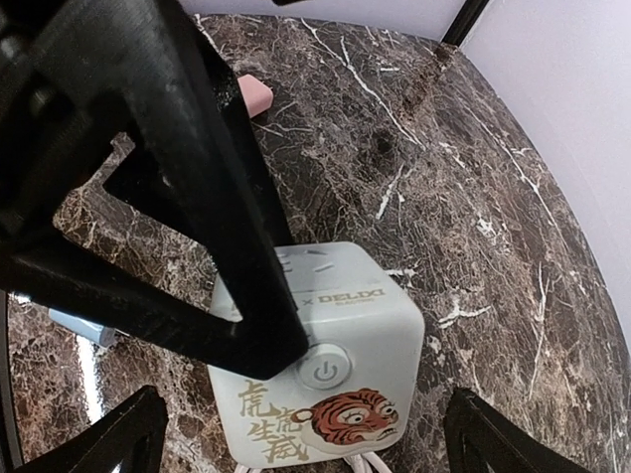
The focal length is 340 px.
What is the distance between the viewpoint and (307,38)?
0.43m

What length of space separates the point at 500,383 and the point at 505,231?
0.18m

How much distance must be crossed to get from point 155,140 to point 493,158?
475 millimetres

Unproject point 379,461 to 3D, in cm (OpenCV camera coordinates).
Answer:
(4.5, 15.5, 19.8)

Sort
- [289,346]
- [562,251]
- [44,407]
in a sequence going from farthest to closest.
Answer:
[562,251] > [44,407] > [289,346]

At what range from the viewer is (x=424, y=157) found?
0.37 meters

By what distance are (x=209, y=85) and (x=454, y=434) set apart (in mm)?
110

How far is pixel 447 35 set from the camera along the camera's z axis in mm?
622

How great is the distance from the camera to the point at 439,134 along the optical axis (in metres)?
0.41

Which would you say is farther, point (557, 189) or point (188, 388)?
point (557, 189)

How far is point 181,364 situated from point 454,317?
0.23m

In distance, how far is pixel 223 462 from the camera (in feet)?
0.60

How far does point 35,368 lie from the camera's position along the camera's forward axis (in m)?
0.17

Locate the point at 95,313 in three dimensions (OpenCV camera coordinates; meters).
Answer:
(-0.042, 0.015, 0.055)

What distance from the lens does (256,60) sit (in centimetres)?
37.5

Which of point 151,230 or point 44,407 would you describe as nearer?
point 44,407

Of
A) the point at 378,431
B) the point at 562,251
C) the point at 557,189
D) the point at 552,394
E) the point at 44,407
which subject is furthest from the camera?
the point at 557,189

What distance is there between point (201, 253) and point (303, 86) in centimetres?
23.7

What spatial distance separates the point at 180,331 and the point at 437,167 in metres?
0.37

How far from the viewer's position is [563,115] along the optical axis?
0.45 m

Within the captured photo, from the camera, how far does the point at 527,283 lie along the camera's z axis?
334 mm

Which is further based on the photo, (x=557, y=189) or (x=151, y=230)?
(x=557, y=189)

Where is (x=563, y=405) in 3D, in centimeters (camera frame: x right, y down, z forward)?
(27.6, 18.5, 27.5)
